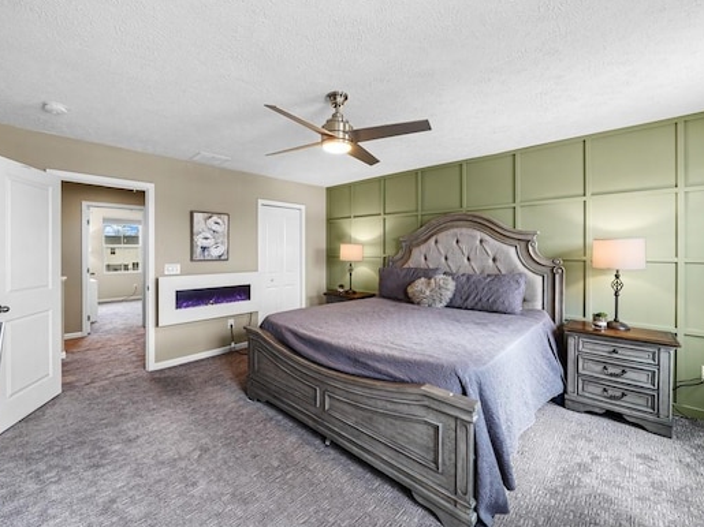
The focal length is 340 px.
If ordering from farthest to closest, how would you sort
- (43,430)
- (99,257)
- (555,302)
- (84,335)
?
(99,257)
(84,335)
(555,302)
(43,430)

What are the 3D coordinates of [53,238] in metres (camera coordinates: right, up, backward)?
(-2.76, 0.23, -3.14)

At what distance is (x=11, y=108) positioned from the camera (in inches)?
102

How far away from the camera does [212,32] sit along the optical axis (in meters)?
1.73

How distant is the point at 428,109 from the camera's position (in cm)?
262

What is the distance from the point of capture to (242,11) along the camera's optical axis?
1.59 metres

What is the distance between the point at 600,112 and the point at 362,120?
6.15ft

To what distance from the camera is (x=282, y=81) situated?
2.17 m

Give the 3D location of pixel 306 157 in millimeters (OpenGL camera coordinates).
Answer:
(-518, 1217, -3904)

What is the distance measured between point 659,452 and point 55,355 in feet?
15.9

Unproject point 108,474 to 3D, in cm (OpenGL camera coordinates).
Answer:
(-146, -127, -203)

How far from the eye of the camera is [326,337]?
92.3 inches

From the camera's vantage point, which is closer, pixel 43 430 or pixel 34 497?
pixel 34 497

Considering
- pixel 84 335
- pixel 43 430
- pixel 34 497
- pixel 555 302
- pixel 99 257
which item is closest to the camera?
pixel 34 497

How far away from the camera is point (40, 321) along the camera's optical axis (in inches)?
116

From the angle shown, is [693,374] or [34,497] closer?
[34,497]

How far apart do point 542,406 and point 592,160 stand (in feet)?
7.37

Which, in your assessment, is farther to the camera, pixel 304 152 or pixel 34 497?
pixel 304 152

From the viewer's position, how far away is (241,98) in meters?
2.44

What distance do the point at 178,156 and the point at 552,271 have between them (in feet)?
13.7

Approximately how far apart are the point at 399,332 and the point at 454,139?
2040mm

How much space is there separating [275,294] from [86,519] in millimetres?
3490

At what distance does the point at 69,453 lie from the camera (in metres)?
2.23
